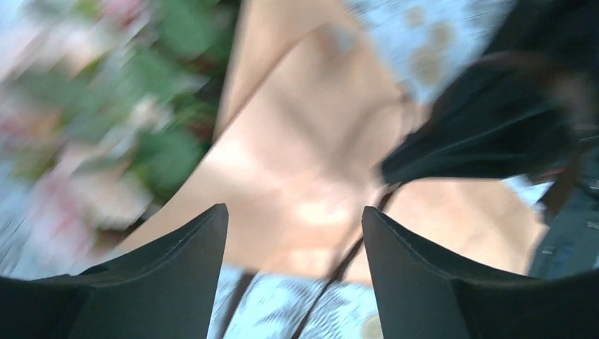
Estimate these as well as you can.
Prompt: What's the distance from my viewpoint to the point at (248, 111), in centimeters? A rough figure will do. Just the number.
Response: 21

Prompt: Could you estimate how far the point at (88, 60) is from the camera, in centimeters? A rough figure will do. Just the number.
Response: 17

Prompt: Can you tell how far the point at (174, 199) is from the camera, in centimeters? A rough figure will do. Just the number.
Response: 20

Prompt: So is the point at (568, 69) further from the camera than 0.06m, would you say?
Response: Yes

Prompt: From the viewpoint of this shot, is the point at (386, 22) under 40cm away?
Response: Yes

